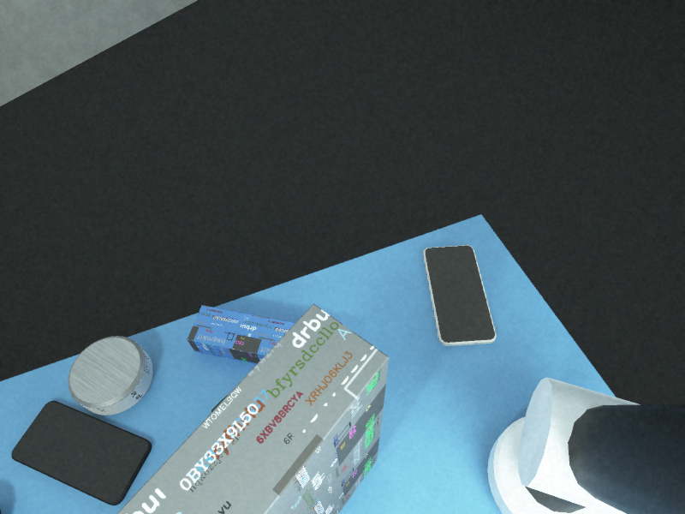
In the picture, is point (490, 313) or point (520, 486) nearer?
point (520, 486)

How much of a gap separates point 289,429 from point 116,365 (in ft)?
1.19

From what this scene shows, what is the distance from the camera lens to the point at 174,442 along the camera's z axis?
1.734 ft

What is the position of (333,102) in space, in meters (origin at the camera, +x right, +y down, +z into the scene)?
(-0.040, -0.692, 2.160)

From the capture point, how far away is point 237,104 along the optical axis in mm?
2174

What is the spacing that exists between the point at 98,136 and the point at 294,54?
99.2 cm

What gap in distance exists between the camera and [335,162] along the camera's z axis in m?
1.95

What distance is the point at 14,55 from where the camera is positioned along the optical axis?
84.85 inches

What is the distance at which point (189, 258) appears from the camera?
169.9 cm

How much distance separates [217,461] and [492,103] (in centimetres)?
215.2

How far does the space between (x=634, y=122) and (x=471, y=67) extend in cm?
74.1

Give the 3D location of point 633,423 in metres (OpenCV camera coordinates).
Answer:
(0.162, 0.093, 0.270)

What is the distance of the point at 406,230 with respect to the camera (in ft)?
5.71

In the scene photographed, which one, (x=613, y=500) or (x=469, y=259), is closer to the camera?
(x=613, y=500)

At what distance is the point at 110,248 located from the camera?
68.25 inches

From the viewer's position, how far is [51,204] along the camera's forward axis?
186.5 centimetres

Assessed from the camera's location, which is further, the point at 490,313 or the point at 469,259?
the point at 469,259
